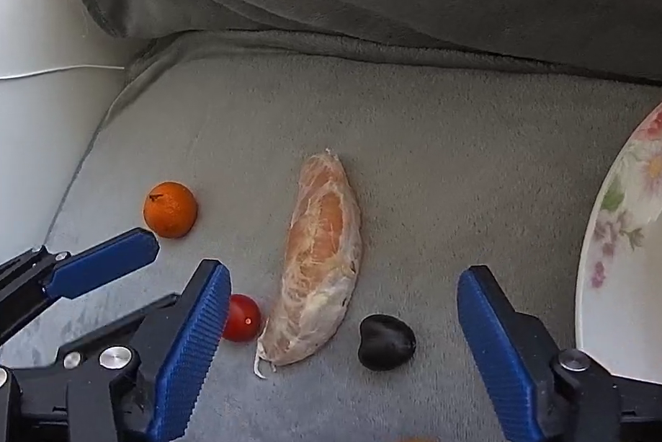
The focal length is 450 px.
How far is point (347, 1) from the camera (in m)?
0.225
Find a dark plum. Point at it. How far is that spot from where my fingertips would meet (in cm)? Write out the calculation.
Where the fingertips would meet: pixel (343, 280), depth ≈ 12.9 cm
Dark plum: pixel (385, 341), depth ≈ 16.6 cm
Ahead = object depth - fingertip depth = 16.6 - 12.9 = 3.7 cm
Right of the fingertips ≈ 1.7 cm
Down from the fingertips ≈ 3.7 cm
Straight-line distance = √(ahead² + right² + down²) = √(3.7² + 1.7² + 3.7²) = 5.5 cm
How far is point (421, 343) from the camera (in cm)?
17.3
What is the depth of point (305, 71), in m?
0.298
